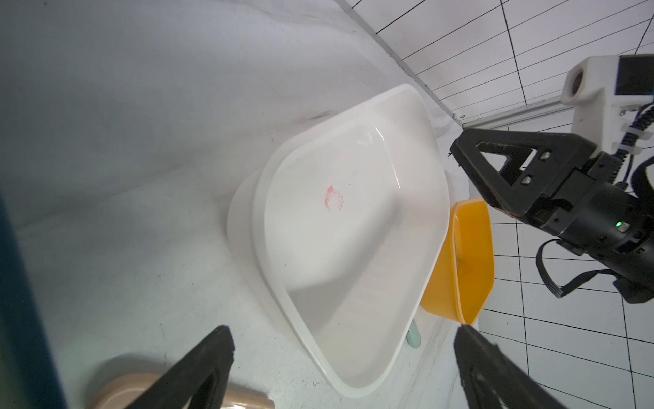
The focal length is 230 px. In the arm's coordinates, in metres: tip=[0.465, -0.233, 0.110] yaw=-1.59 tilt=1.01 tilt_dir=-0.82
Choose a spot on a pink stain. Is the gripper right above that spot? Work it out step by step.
Pink stain: pixel (332, 192)
Spot straight below the gripper: (239, 302)
Error right in the image ≈ 0.082 m
Error up in the image ≈ 0.082 m
Image right, in the arm's axes = (cos(yaw), sin(yaw)) = (cos(-1.59), sin(-1.59)) = (-0.019, -1.000)
Image up, in the arm's axes = (-sin(yaw), cos(yaw)) = (1.000, -0.019)
Move = error right × image right + error up × image up = 0.082 × (-0.019, -1.000) + 0.082 × (1.000, -0.019) = (0.080, -0.084) m
Goal = tip + move = (0.465, -0.233) + (0.080, -0.084) = (0.545, -0.317) m
Distance to move = √(0.080² + (-0.084)²) = 0.116 m
Lined up (within 0.02 m)? 0.116 ≥ 0.02, so no
